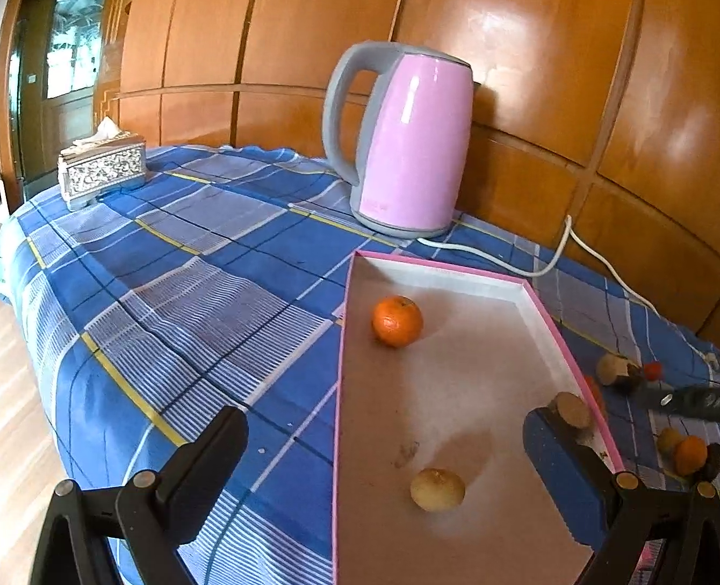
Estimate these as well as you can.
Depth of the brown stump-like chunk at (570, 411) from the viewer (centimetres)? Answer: Estimated at 18.5 cm.
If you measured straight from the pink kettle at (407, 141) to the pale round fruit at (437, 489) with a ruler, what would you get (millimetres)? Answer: About 348 mm apart.
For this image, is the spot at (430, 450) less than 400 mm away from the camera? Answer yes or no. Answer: Yes
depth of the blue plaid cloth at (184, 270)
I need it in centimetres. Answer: 30.4 cm or so.
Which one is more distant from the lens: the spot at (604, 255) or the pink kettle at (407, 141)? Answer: The spot at (604, 255) is farther.
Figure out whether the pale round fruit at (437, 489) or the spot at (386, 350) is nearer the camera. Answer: Pretty sure it's the pale round fruit at (437, 489).
